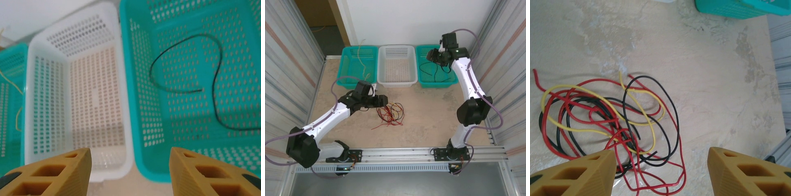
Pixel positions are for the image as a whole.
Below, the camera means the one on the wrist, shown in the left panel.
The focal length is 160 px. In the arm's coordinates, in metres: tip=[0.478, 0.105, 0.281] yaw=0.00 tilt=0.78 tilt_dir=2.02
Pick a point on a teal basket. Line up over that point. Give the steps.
Teal basket: pixel (138, 81)
Spot straight below the gripper: (181, 139)
Gap right in the image ≈ -0.060 m
Gap up in the image ≈ 0.104 m
Image right, in the arm's axes = (cos(yaw), sin(yaw)) = (cos(0.00), sin(0.00)) = (1.000, 0.000)
Image up, in the arm's axes = (-sin(yaw), cos(yaw)) = (0.000, 1.000)
Move = gap right × image right + gap up × image up = -0.060 × (1.000, 0.000) + 0.104 × (0.000, 1.000) = (-0.060, 0.104) m
Target = tip + move = (0.478, 0.105) + (-0.060, 0.104) = (0.418, 0.209) m
Distance to move = √((-0.060)² + 0.104²) = 0.120 m
Lined up before moving (within 0.02 m)? 0.120 ≥ 0.02, so no
